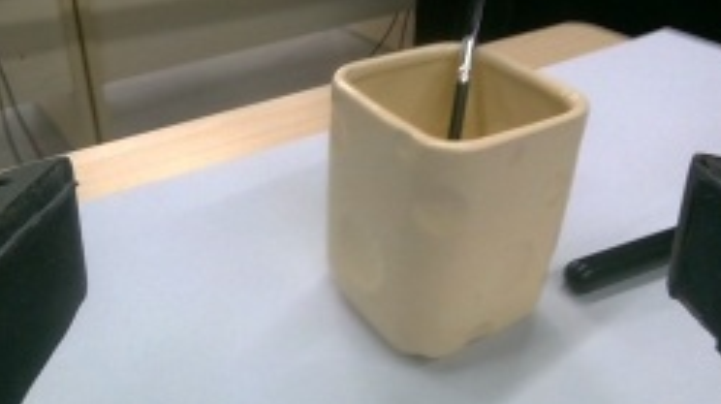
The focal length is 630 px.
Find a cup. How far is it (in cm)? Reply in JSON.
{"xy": [446, 204], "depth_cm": 21.9}
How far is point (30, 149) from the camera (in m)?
1.471
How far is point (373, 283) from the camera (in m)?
0.261
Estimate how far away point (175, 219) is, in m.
0.350
